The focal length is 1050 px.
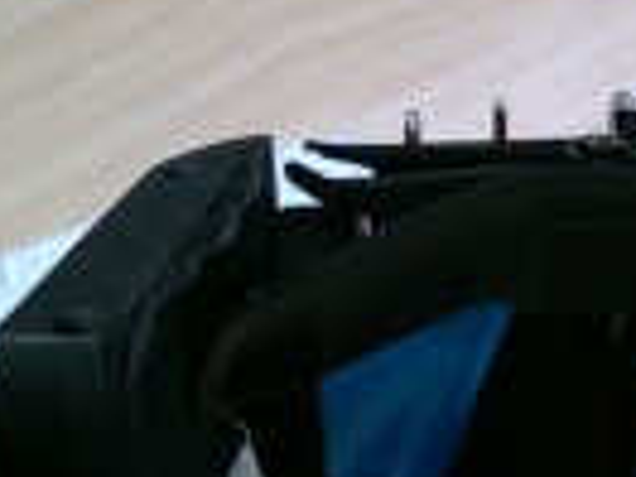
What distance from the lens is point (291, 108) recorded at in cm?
34.2

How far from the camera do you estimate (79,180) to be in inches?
14.09

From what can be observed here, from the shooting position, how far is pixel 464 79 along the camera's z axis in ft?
1.065

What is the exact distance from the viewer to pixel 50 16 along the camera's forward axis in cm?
38.6

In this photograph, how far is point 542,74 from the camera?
1.039 ft

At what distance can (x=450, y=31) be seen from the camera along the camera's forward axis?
333mm

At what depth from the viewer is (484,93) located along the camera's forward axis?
12.62 inches

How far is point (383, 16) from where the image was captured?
1.123 feet
